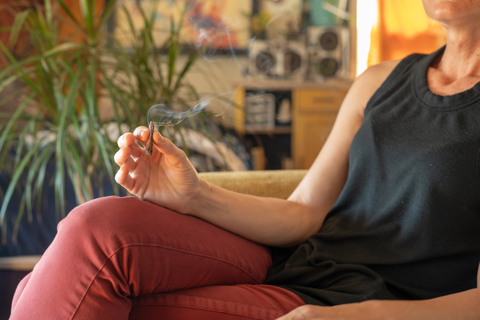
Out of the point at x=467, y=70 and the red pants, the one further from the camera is the point at x=467, y=70.
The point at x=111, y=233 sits 0.999 m from the camera.
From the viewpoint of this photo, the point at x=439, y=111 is 1.204 m away.
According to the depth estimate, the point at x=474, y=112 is 1.162 m from the camera.
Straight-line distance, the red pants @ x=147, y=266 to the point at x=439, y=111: 0.676 m.
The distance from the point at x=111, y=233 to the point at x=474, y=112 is 0.749 m.
